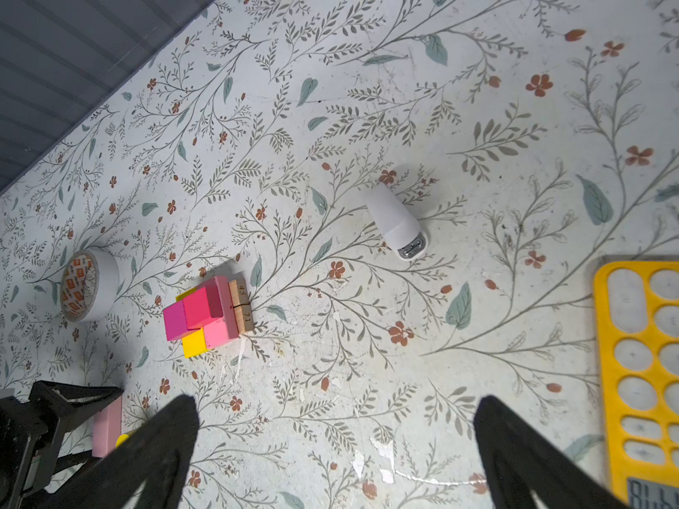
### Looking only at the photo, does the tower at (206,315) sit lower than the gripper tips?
No

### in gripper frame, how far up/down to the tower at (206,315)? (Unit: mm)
79 millimetres down

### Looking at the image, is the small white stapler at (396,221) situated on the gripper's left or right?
Right

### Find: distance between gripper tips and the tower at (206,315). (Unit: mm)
201 millimetres

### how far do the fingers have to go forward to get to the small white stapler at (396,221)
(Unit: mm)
122 millimetres

